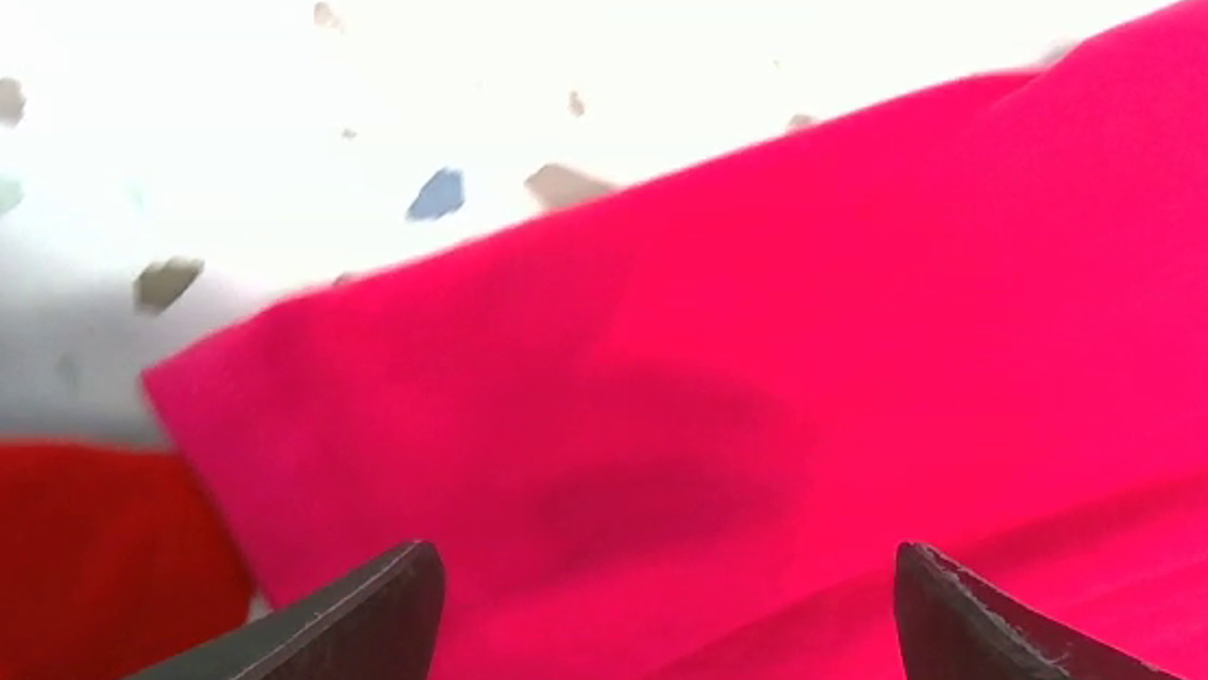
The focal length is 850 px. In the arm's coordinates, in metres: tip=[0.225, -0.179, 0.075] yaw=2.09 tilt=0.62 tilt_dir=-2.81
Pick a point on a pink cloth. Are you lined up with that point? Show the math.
Pink cloth: at (1054, 325)
Going straight down, the gripper lands at: (642, 465)
Offset right in the image: about 0.101 m
Offset up in the image: about 0.032 m
Image right, in the arm's axes = (cos(yaw), sin(yaw)) = (cos(2.09), sin(2.09)) = (-0.496, 0.868)
Image up, in the arm's axes = (-sin(yaw), cos(yaw)) = (-0.868, -0.496)
Move = offset right * image right + offset up * image up = 0.101 * (-0.496, 0.868) + 0.032 * (-0.868, -0.496) = (-0.078, 0.072) m
Target = tip + move = (0.225, -0.179) + (-0.078, 0.072) = (0.147, -0.107) m
Length of the move = sqrt((-0.078)^2 + 0.072^2) = 0.106 m
Lined up (within 0.02 m)? 0.106 >= 0.02, so no
